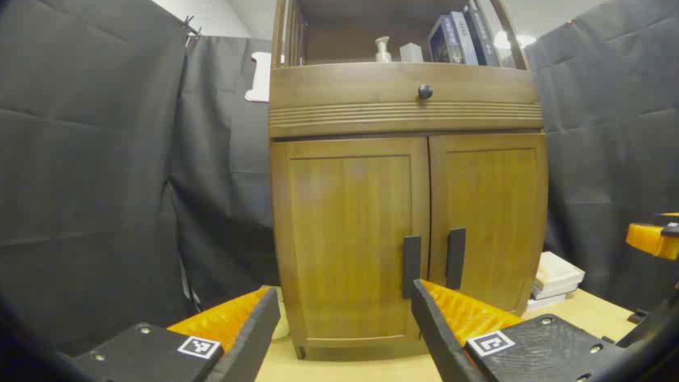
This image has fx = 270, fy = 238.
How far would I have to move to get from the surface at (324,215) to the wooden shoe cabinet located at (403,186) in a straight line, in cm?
12.0 cm
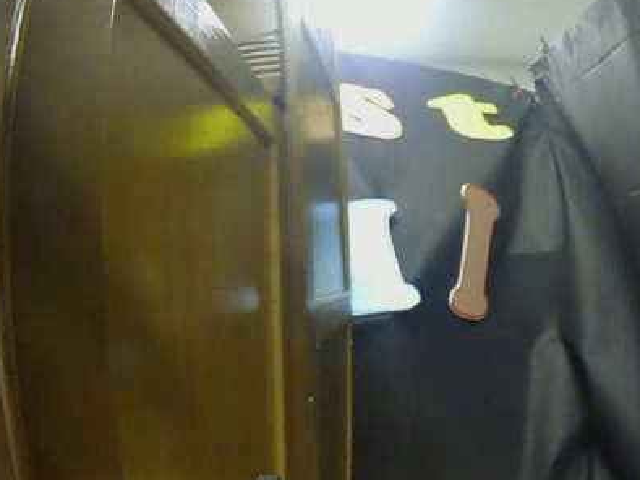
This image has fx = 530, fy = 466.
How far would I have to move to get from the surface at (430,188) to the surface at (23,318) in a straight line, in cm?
45.2 cm
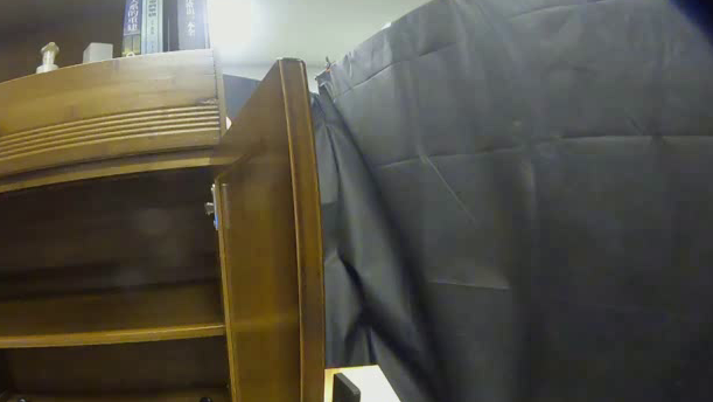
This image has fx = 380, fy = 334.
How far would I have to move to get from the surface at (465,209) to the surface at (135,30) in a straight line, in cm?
64.5 cm
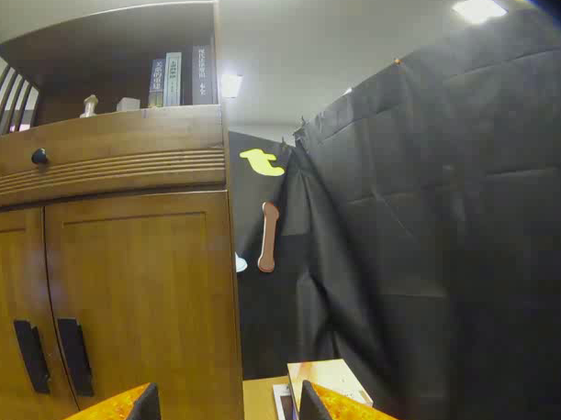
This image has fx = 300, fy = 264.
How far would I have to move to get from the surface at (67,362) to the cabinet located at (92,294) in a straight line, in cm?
13.0 cm
